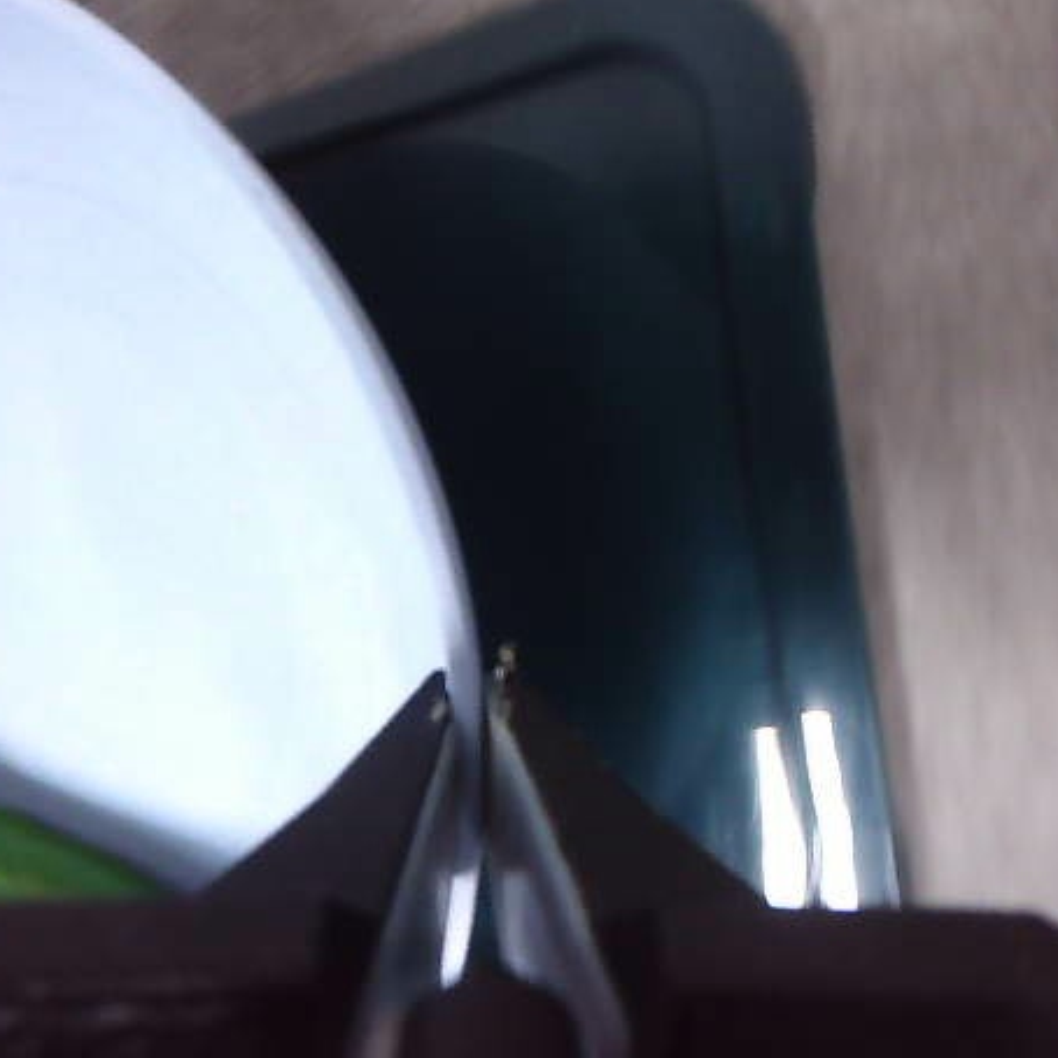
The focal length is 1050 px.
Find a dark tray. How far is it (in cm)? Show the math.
Position in the image: (560, 196)
Opposite edges: (481, 27), (896, 888)
Apparent size = sqrt((896 - 481)**2 + (888 - 27)**2) = 956 px
Physical size ~ 14.6 cm
Depth = focal length * physical size / apparent size = 1050 * 14.6 / 956 = 16.0 cm
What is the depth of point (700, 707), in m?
0.17
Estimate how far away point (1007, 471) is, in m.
0.14
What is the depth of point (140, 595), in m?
0.17
